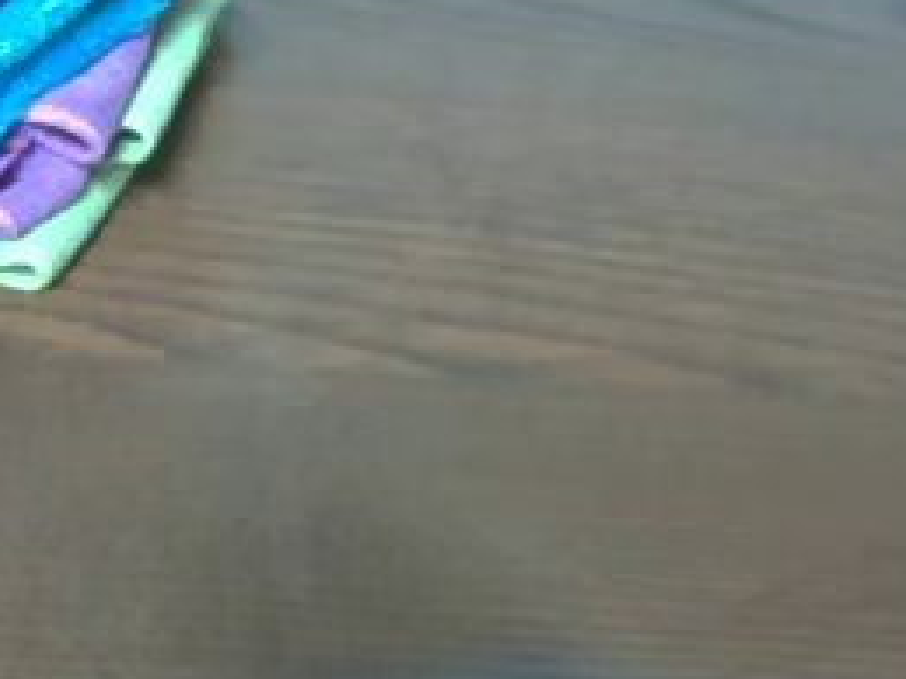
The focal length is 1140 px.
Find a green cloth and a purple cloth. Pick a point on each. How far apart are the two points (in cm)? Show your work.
Green cloth: pixel (19, 264), depth ≈ 31.9 cm
Purple cloth: pixel (33, 176), depth ≈ 31.6 cm
Offset in the image plane ≈ 2.4 cm
Depth offset = 31.9 - 31.6 = 0.3 cm
Total distance = √(offset in the image plane² + depth offset²) = √(2.4² + 0.3²) = 2.4 cm
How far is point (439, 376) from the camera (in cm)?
31.3
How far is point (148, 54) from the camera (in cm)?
34.9
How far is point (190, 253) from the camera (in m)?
0.34
